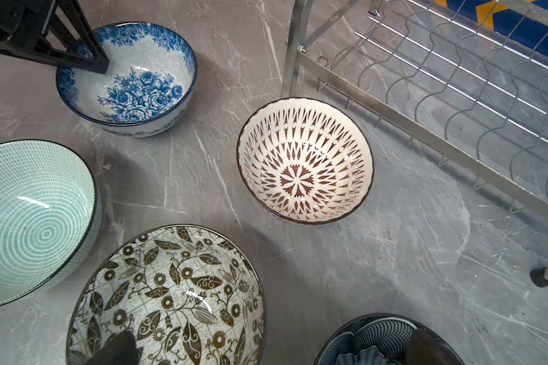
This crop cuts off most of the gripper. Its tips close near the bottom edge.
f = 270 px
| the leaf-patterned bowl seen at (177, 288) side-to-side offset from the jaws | 79 mm left |
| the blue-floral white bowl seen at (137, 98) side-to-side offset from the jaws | 151 mm left |
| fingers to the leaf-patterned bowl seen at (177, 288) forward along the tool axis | 101 mm |
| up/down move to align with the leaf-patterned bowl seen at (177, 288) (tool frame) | 76 mm down |
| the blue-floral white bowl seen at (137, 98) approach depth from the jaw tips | 243 mm |
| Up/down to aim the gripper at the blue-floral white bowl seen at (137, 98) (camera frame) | up |
